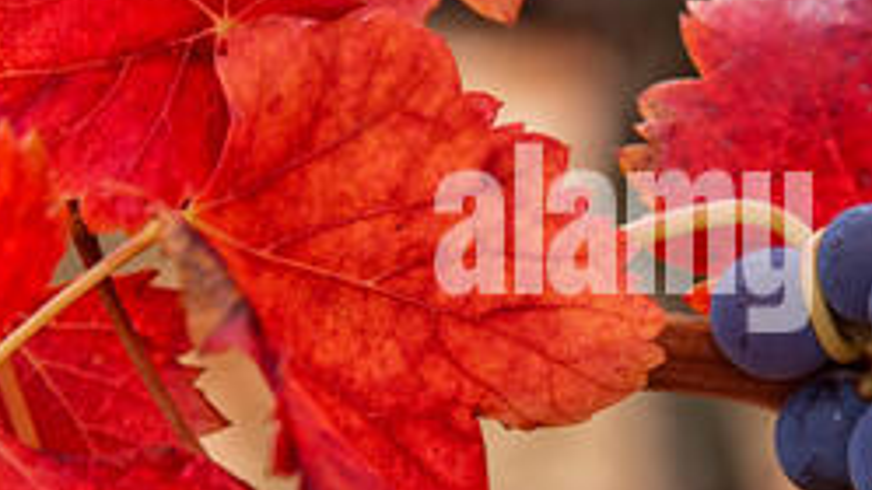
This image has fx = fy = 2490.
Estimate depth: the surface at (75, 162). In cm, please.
25.5cm.
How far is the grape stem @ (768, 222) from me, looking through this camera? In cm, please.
26.6cm.
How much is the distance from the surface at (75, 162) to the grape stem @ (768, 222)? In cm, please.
7.3cm.
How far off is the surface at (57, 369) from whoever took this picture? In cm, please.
26.7cm.
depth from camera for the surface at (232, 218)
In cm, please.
24.6cm.
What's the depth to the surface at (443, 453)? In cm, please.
25.1cm.
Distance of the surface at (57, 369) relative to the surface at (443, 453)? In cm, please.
4.6cm.
